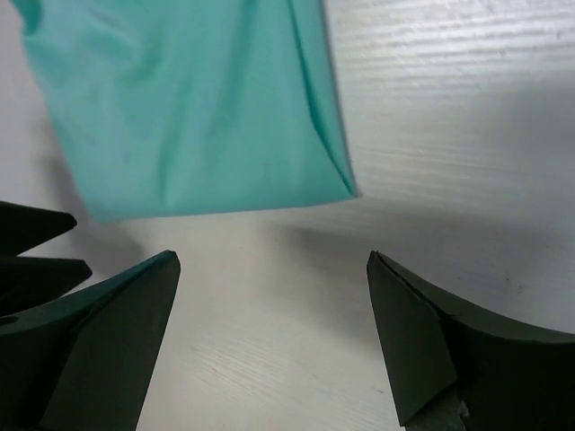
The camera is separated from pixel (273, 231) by 20.9 cm.
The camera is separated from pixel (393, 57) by 14.4 cm.
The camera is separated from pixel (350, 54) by 15.3 cm.
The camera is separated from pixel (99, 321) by 8.7 cm.
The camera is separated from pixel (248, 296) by 23.9 cm.
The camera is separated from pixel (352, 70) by 15.5 cm.
